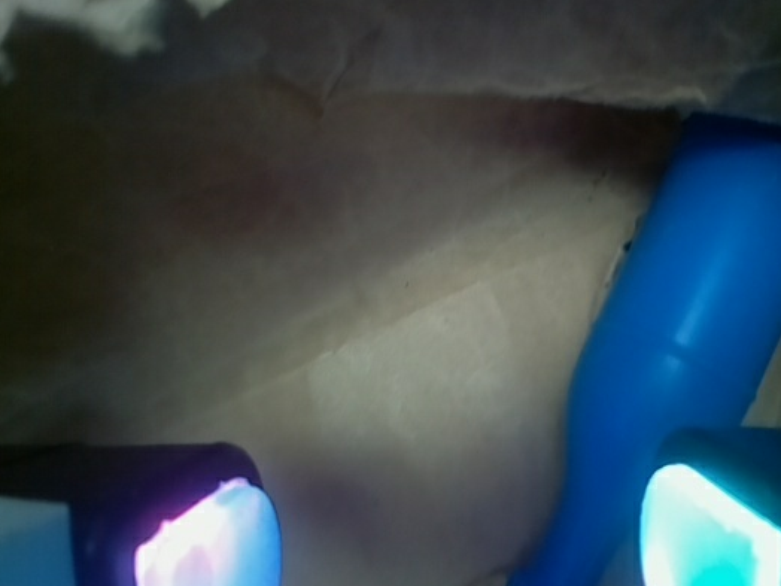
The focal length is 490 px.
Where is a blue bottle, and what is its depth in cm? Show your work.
Location: (690, 324)
Endpoints: (586, 343), (744, 412)
Apparent span = √((744 - 586)² + (412 - 343)²) = 172 px
Real span ≈ 3.2 cm
Distance from the camera = focal length · real span / apparent span = 490 · 3.2 / 172 = 9.1 cm
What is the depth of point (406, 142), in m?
0.110
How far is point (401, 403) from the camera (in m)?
0.113
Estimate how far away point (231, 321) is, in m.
0.113
